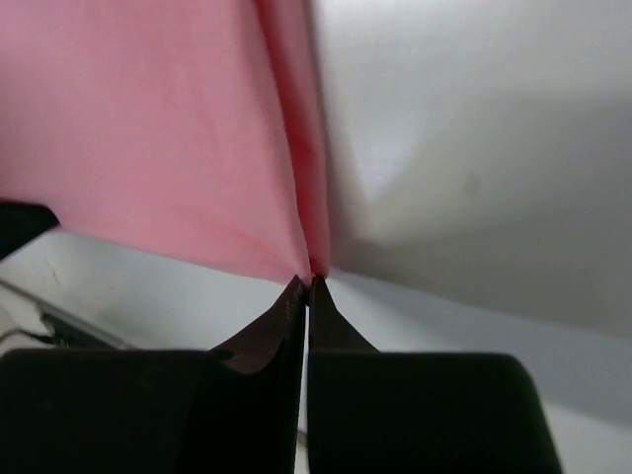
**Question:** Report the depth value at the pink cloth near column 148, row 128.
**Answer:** 15.7 cm

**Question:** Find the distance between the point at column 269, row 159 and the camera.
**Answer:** 12.9 cm

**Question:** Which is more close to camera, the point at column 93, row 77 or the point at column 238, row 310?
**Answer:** the point at column 93, row 77

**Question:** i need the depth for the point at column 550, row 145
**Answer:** 9.0 cm

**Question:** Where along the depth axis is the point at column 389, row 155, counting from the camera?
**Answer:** 11.4 cm

